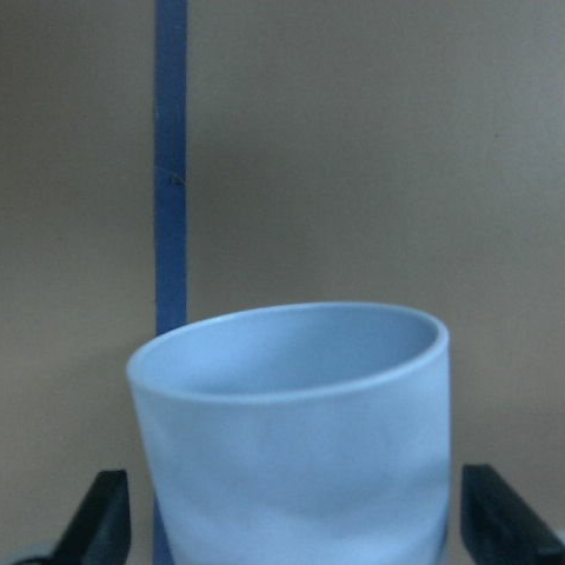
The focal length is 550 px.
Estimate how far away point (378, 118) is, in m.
0.185
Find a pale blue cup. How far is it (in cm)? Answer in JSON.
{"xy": [297, 436], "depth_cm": 13.6}
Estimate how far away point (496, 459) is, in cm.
19.5
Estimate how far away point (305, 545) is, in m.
0.136
